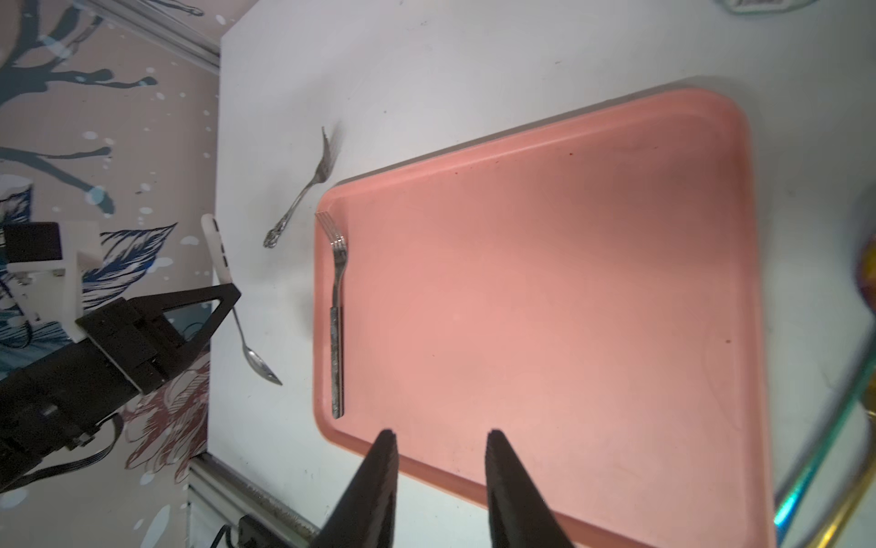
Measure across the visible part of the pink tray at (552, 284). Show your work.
Real span ≈ 38.5 cm
Edges: (314, 343), (759, 316)
Span in the image = √((759 - 314)² + (343 - 316)²) = 446 px
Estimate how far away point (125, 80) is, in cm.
51.8
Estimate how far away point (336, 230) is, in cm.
36.1
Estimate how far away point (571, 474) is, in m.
0.22
